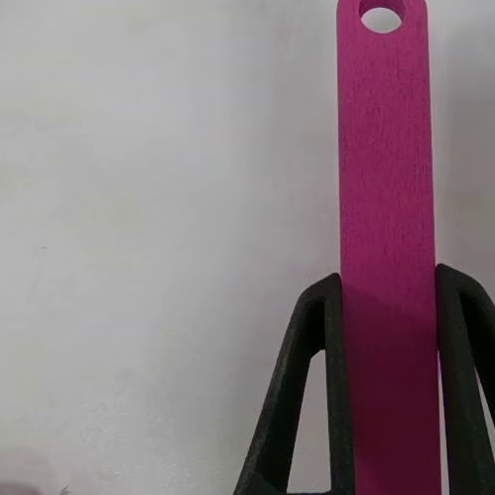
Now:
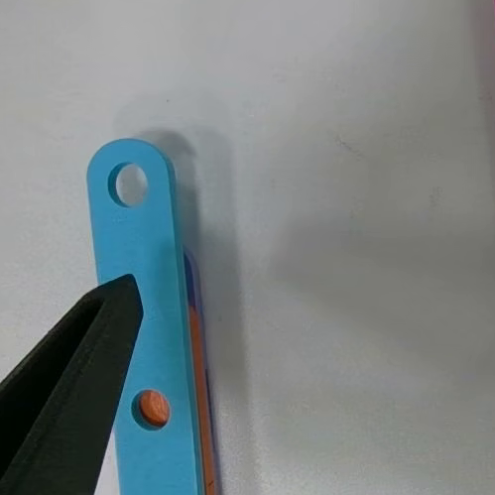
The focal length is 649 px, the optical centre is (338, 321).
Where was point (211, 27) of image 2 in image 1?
out of view
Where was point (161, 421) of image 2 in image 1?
out of view
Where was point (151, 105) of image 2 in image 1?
out of view
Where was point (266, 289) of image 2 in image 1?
out of view
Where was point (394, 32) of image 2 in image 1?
out of view
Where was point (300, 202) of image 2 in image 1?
out of view
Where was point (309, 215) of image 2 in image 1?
out of view
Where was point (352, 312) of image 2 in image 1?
out of view
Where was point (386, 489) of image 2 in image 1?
out of view
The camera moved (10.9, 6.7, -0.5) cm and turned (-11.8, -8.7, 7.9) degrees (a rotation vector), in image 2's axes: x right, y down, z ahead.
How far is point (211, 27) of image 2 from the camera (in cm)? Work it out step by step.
Same point in image 1: out of view, so can't triangulate
Depth by eye: about 14.5 cm
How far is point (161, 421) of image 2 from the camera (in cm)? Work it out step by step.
Same point in image 1: out of view, so can't triangulate
Depth by eye: about 14.9 cm
